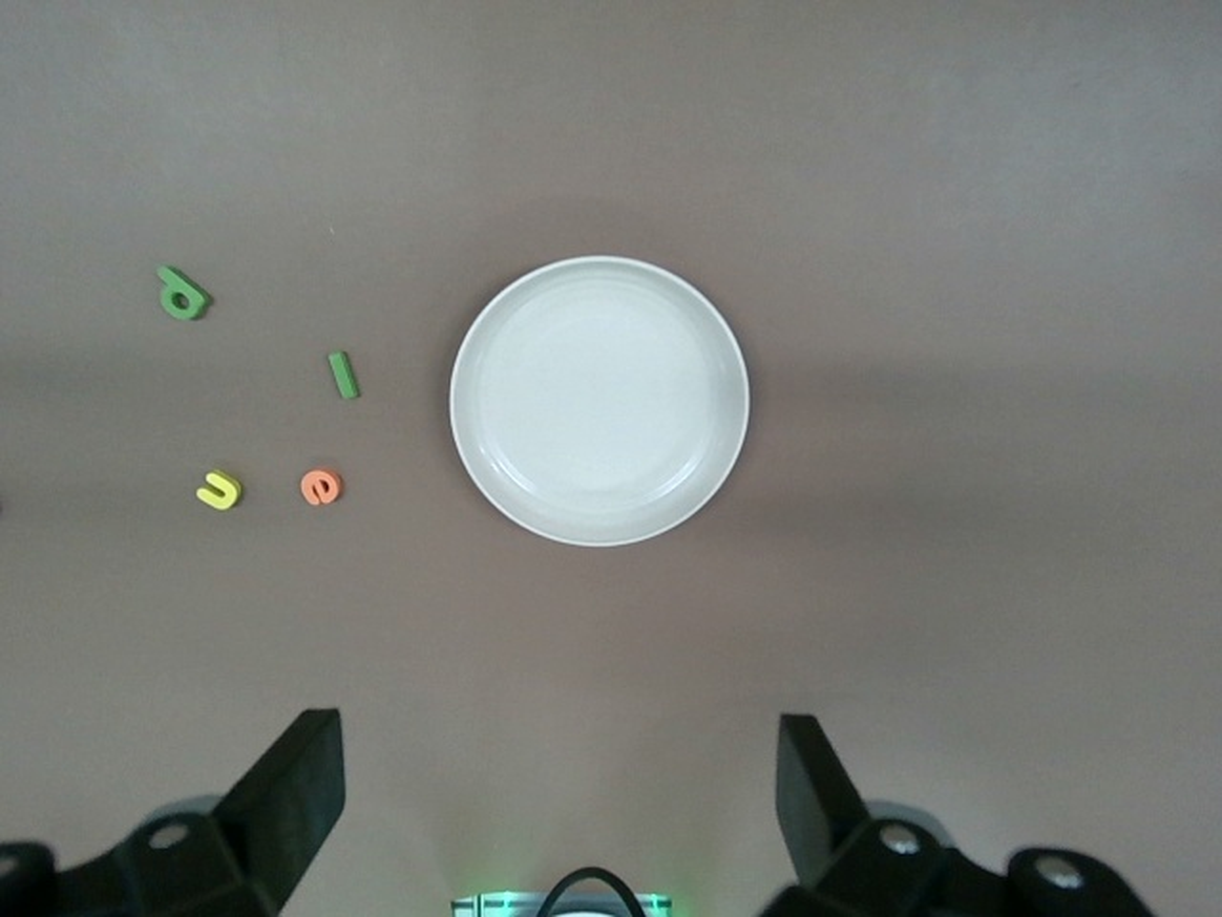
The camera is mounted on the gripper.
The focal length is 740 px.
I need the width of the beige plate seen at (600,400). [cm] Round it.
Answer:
20 cm
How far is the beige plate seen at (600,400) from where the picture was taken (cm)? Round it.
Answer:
51 cm
